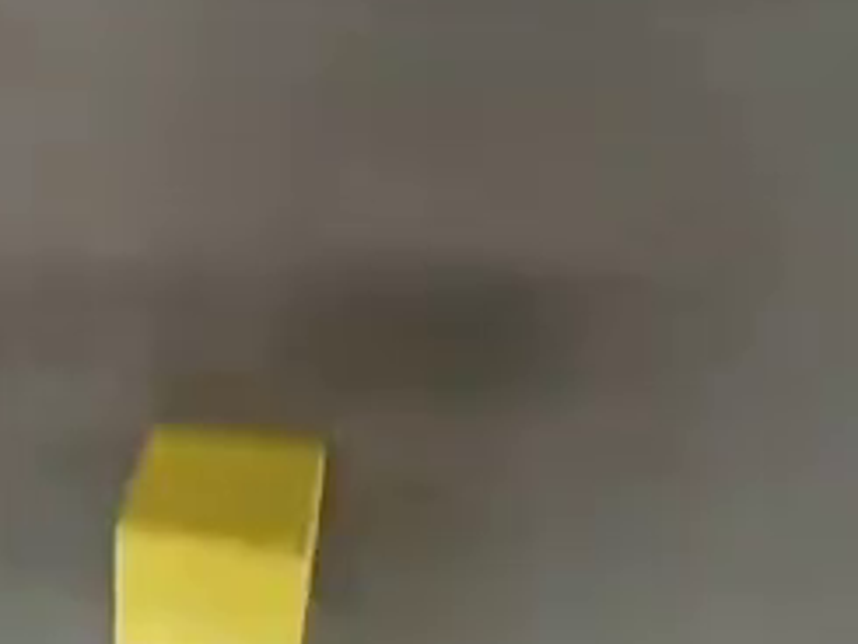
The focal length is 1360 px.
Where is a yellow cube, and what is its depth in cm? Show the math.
Position in the image: (215, 558)
Edges: (112, 540), (317, 570)
Size in the image = √((317 − 112)² + (570 − 540)²) = 207 px
True size ≈ 5.2 cm
Depth = focal length × true size ÷ size in the image = 1360 × 5.2 ÷ 207 = 34.2 cm
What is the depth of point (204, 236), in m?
0.34
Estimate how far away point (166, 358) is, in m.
0.36
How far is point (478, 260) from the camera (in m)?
0.34
